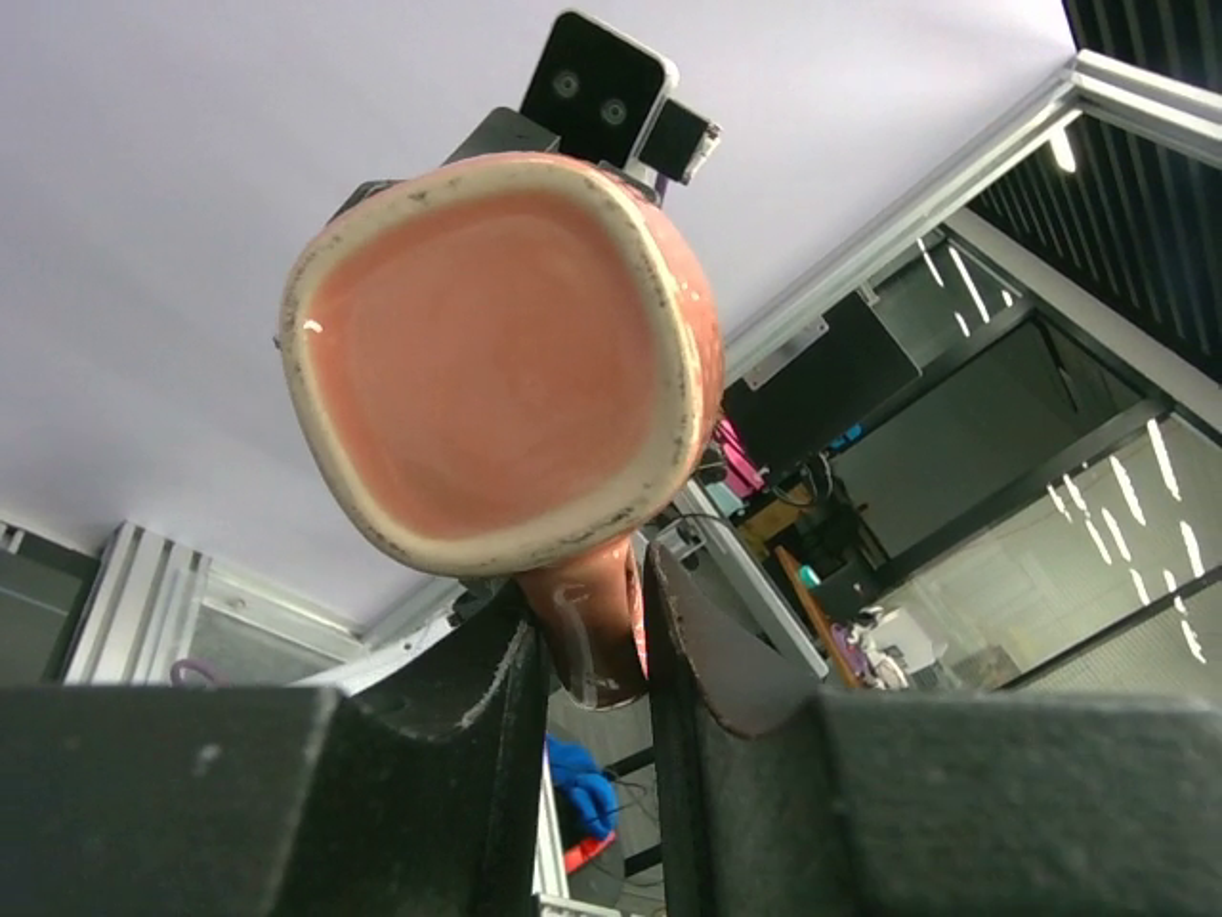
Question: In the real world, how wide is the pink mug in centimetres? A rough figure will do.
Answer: 5 cm

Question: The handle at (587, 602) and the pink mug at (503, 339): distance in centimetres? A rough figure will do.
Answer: 4 cm

